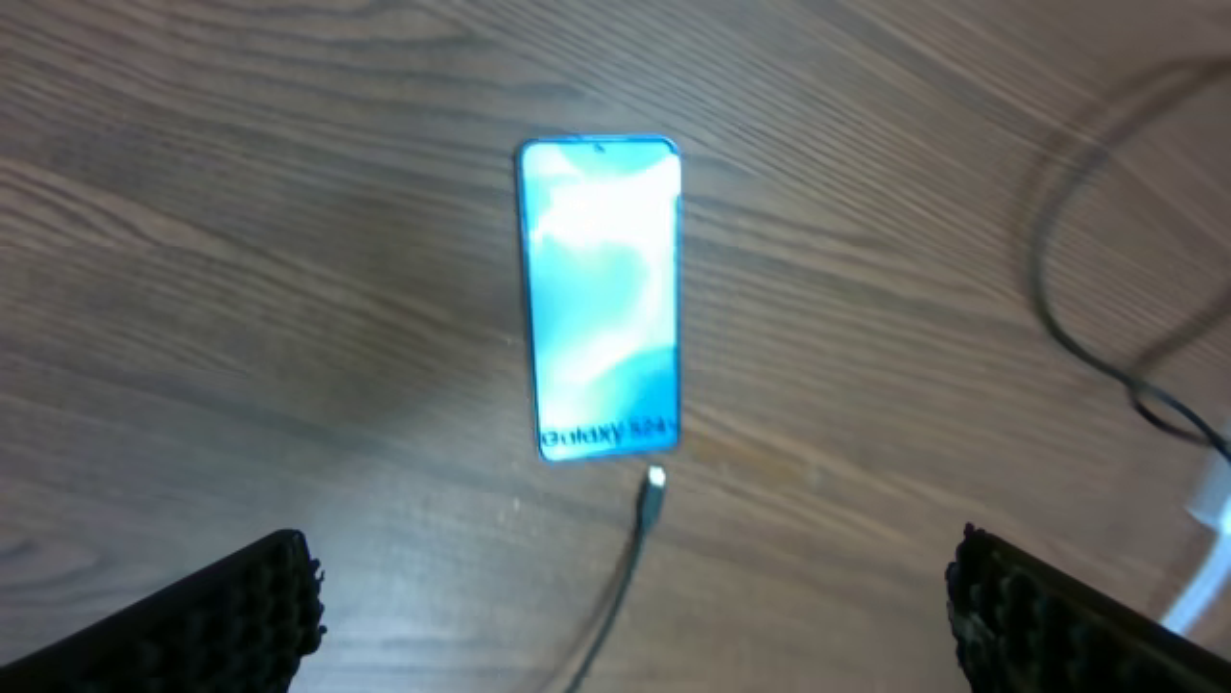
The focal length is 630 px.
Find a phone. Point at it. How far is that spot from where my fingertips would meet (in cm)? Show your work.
Where the fingertips would meet: at (610, 569), depth ≈ 9.5 cm
Phone: at (597, 179), depth ≈ 28.9 cm
Forward = object depth − fingertip depth = 28.9 − 9.5 = 19.4 cm
Right of the fingertips ≈ -0.8 cm
Down from the fingertips ≈ -11.1 cm
Straight-line distance = √(forward² + right² + down²) = √(19.4² + (-0.8)² + (-11.1)²) = 22.4 cm
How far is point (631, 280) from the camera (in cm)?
30.2
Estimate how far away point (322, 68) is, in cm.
26.3
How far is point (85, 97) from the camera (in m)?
0.247
